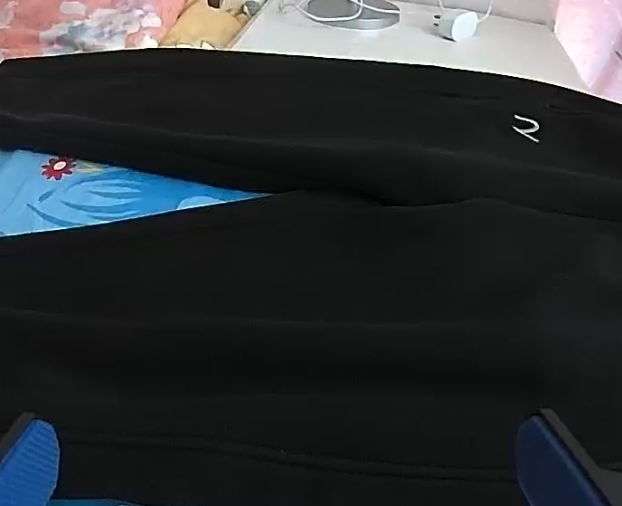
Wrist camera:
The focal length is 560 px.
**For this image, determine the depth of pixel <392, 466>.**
259mm.

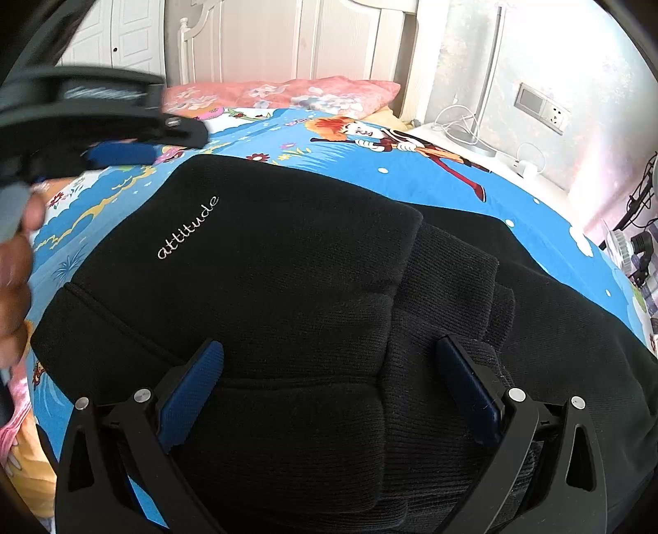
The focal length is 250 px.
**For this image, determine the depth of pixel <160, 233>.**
136mm.

